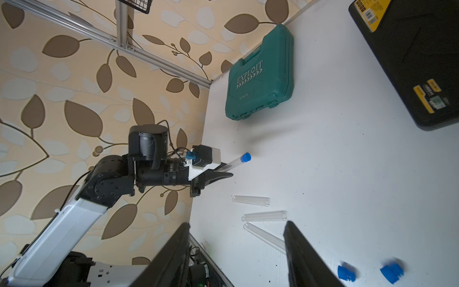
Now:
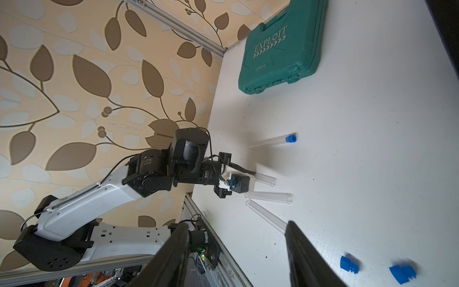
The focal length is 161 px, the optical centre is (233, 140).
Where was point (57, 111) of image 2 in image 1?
[47, 156]
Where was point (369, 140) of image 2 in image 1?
[344, 152]
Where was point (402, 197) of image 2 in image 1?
[378, 200]
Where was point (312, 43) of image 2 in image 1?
[284, 74]
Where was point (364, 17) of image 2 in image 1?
[323, 50]
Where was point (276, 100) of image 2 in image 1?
[260, 124]
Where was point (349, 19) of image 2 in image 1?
[311, 53]
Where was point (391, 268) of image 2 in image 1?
[381, 269]
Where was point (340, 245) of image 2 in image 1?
[335, 255]
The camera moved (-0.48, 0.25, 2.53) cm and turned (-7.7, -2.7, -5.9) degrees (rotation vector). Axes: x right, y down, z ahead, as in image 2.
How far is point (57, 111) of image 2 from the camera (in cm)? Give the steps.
Match in image 1: (47, 156)
Lens distortion: small
Without the rotation = (47, 156) rotated by (7.7, 2.7, 5.9) degrees = (64, 116)
Shift in x = 64 − 57 = 7 px, too small to triangulate
Estimated depth ≈ 56.5 cm
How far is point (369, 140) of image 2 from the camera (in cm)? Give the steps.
Match in image 1: (344, 152)
Lens distortion: small
Without the rotation = (344, 152) rotated by (7.7, 2.7, 5.9) degrees = (354, 142)
Shift in x = 354 − 369 = -15 px
Pixels from centre = 354 − 233 = 121 px
Depth = (focal length × move right − pixels from centre × move ahead) / shift = (161 × (-0.48) − 121 × 2.53) / (-15) = (-77.28 − 306.13) / (-15) = -383.41 / (-15) = 25.6 cm
